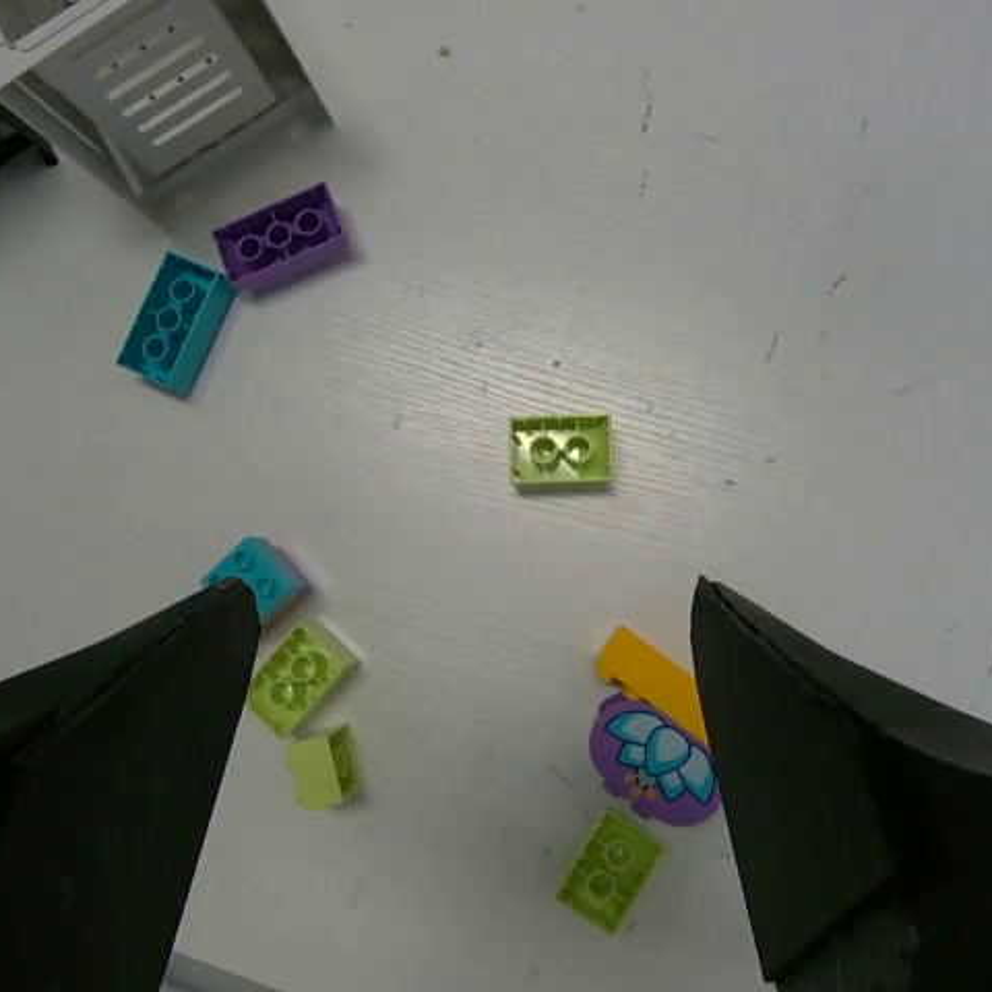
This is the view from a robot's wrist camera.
With fingers that open to 2 centimetres, is the purple lego near [292, 238] too wide for the gripper to close around it?
[a] Yes
[b] No
[a] Yes
Tell me: right or left, which way does the purple lego near [292, 238] have to move to be centred across the width of the photo?
[a] right
[b] left
[a] right
Imagine sliding the purple lego near [292, 238] to where the lime green brick near [618, 856] is: how far left/right, up/down and forward/back does it go, by the camera's axes?
[a] 16 centimetres left, 29 centimetres down, 4 centimetres back
[b] 16 centimetres left, 29 centimetres up, 4 centimetres back
[c] 16 centimetres right, 29 centimetres up, 4 centimetres back
[d] 16 centimetres right, 29 centimetres down, 4 centimetres back
[d] 16 centimetres right, 29 centimetres down, 4 centimetres back
